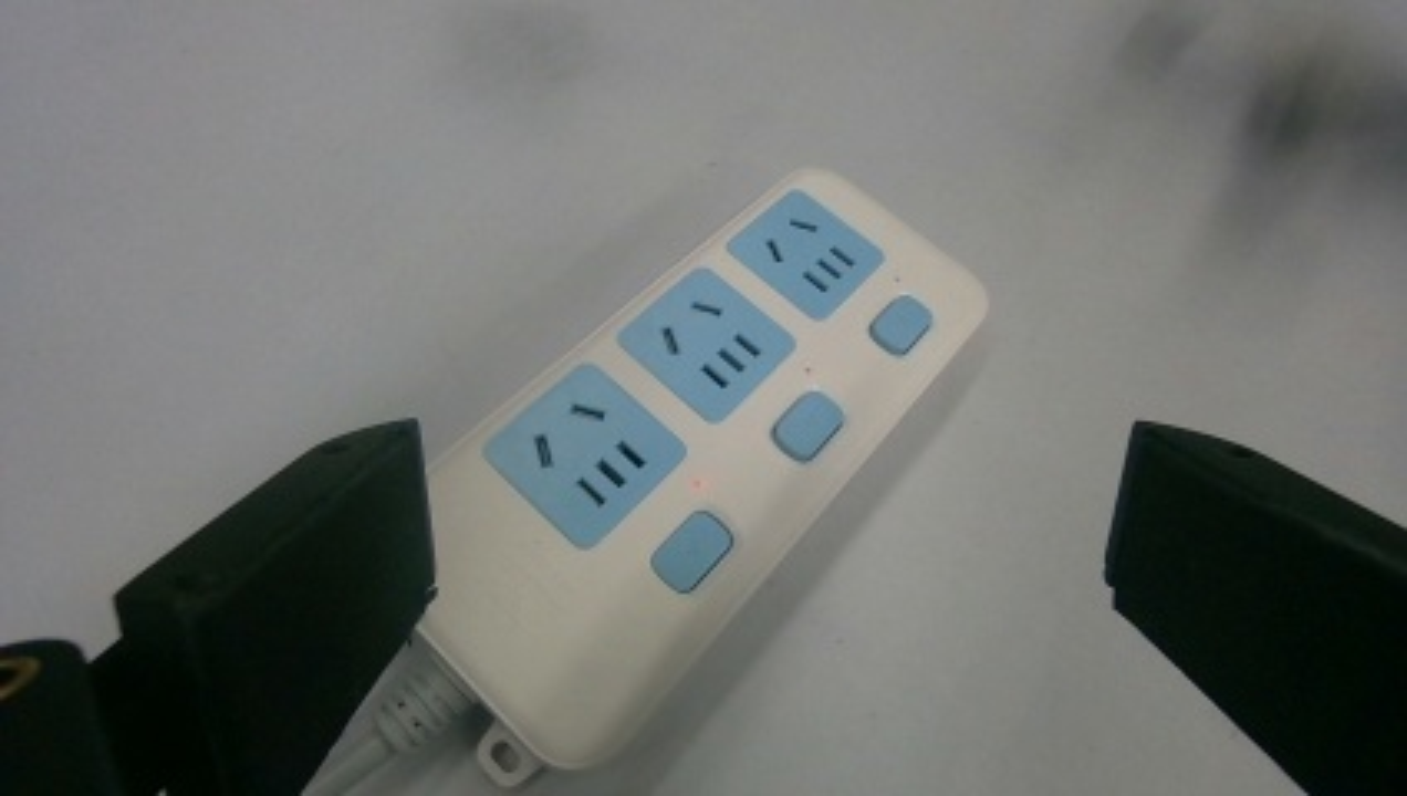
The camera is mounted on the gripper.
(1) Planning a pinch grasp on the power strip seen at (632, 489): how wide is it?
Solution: 70 millimetres.
